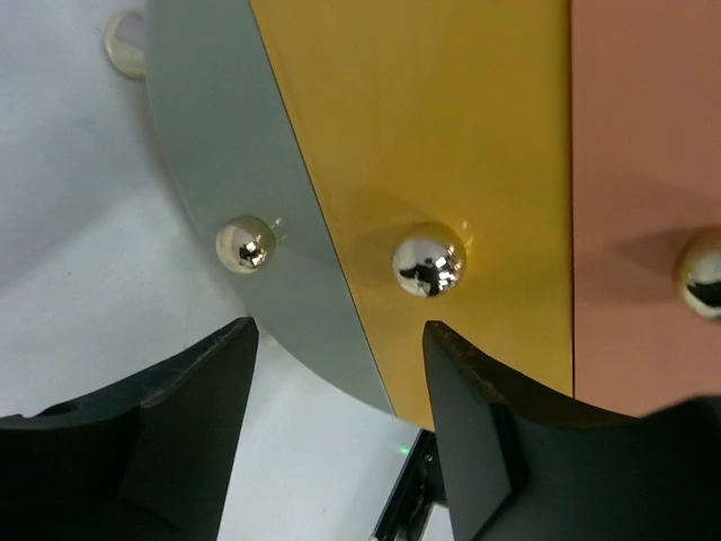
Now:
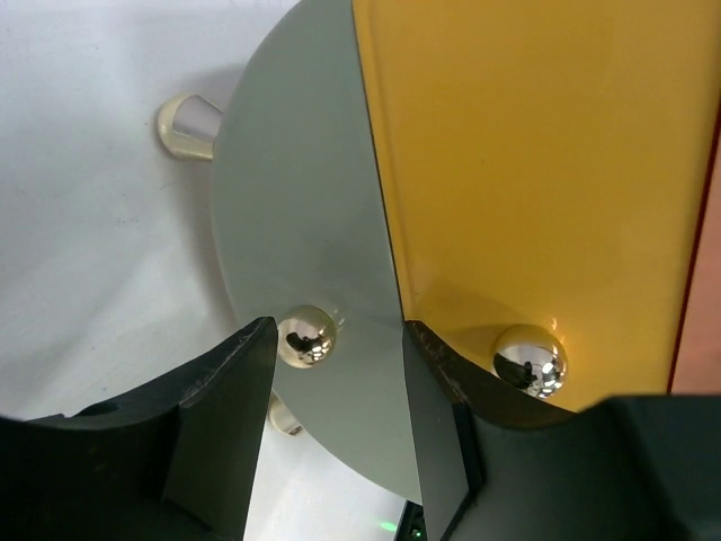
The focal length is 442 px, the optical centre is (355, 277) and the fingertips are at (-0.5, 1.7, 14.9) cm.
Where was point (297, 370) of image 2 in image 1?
[243, 275]
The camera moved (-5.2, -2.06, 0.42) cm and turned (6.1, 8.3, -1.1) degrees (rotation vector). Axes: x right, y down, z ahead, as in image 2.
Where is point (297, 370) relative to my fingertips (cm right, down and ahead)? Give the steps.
Match in image 1: (243, 275)
Lens distortion: small
Without the rotation = (243, 275) rotated by (-6.1, -8.3, 1.1) degrees = (171, 320)
Shift in x = 171 - 297 = -126 px
Pixels from centre = 171 - 355 = -184 px
Depth = (focal length × move right - pixels from centre × move ahead) / shift = (442 × (-5.2) - (-184) × 0.42) / (-126) = (-2298.4 - (-77.28)) / (-126) = -2221.12 / (-126) = 17.6 cm
Right of the camera = (x - centre x) × depth / focal length = (297 - 355) × 17.6 / 442 = -2.3 cm
Down from the camera = (y - centre y) × depth / focal length = (370 - 277) × 17.6 / 442 = 3.7 cm
From the fingertips = (right, down, depth) - fingertips = (-2.3, 3.7, 17.6) - (-0.5, 1.7, 14.9) = (-1.8, 2.0, 2.7) cm
Is that point where the fingertips would close? no
